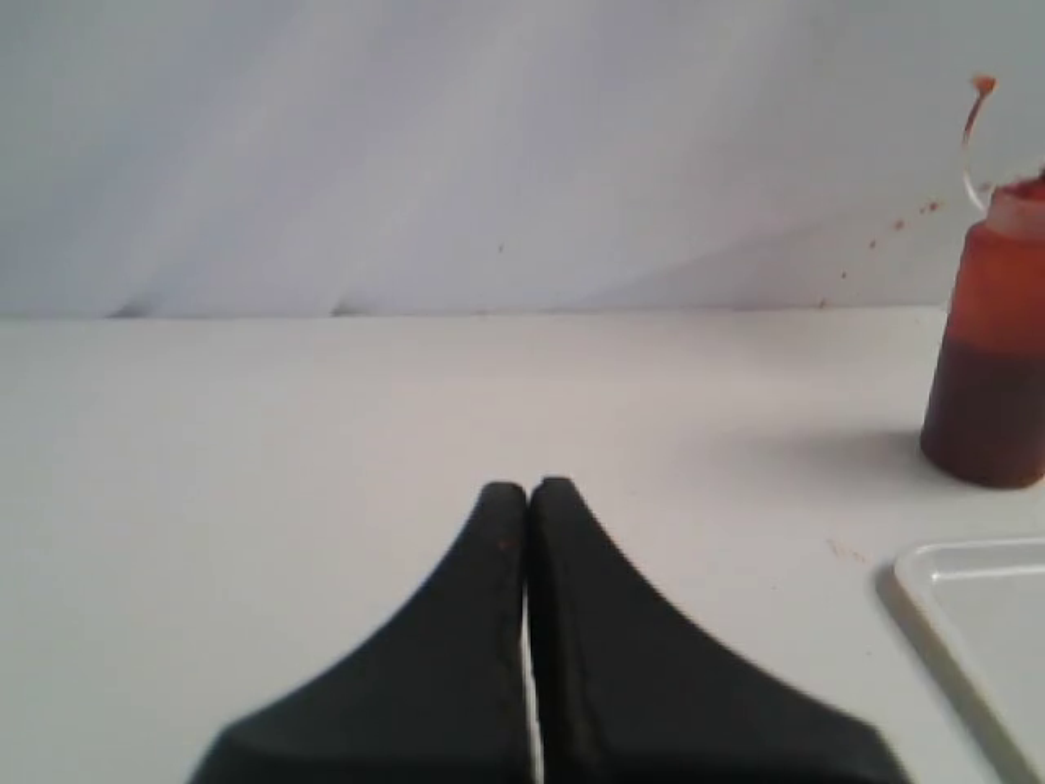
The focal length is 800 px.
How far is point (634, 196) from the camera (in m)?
0.660
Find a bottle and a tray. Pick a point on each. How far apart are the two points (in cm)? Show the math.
Bottle: pixel (987, 378), depth ≈ 45.1 cm
Tray: pixel (980, 619), depth ≈ 37.5 cm
Offset in the image plane ≈ 11.9 cm
Depth offset = 45.1 - 37.5 = 7.6 cm
Distance = sqrt(offset in the image plane^2 + depth offset^2) = sqrt(11.9^2 + 7.6^2) = 14.1 cm
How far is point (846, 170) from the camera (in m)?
0.652
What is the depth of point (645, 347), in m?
0.641
